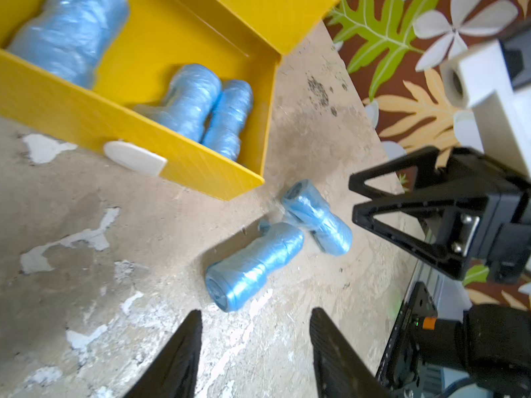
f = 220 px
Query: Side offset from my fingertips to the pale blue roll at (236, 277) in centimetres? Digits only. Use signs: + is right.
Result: -1.8
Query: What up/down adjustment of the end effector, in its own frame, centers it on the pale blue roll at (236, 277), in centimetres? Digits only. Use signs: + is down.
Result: 4.7
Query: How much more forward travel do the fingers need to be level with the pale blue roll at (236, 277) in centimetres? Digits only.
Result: 6.9
